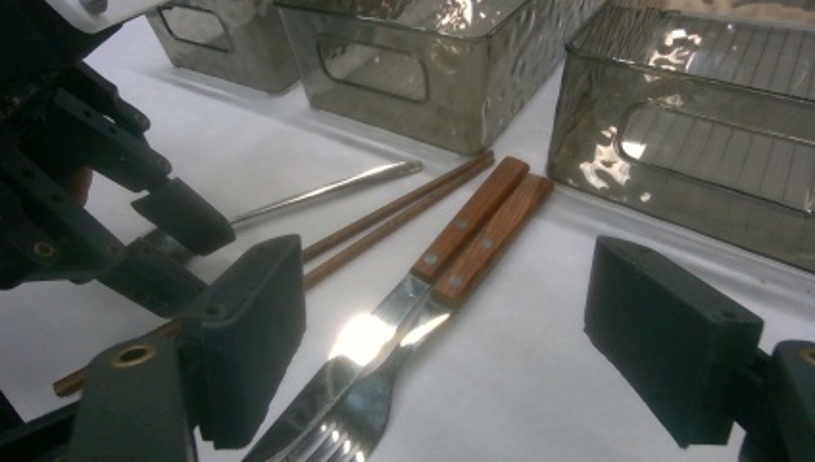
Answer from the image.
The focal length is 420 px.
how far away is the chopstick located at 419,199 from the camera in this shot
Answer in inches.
About 9.6 in.
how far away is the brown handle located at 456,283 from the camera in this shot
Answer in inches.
About 7.4 in.
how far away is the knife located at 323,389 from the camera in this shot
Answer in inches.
About 6.8 in.
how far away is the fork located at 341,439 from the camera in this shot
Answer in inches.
About 6.2 in.
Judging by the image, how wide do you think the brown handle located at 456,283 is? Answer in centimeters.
About 1.5 cm.
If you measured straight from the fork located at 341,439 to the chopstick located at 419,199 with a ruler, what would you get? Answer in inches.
About 5.2 in.
